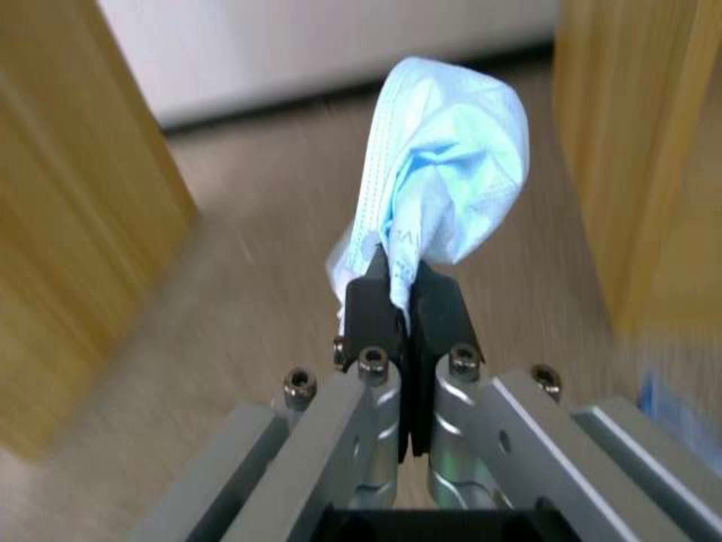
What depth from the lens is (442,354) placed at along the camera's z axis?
9.6 cm

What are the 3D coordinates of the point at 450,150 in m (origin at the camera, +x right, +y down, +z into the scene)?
(0.031, -0.031, 0.126)

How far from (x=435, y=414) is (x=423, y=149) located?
67mm

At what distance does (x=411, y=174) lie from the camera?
128mm

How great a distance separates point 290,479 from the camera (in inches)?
2.48

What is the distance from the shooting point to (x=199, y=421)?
324 millimetres

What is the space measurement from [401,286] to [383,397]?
0.034 m

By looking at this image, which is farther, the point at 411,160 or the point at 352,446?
the point at 411,160

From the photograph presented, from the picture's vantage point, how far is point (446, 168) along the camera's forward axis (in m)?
0.128

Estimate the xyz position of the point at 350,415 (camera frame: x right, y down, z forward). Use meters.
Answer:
(-0.002, 0.022, 0.075)

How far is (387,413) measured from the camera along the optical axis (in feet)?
0.294

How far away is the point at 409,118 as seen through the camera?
131mm

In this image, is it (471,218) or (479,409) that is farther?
(471,218)

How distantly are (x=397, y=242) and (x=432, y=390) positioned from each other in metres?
0.039

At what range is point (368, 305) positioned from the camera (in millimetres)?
111

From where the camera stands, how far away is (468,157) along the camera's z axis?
12.8 centimetres

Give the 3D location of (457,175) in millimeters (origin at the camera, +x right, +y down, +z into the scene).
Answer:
(34, -25, 128)

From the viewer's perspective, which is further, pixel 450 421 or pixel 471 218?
pixel 471 218

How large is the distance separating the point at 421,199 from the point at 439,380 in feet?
0.166
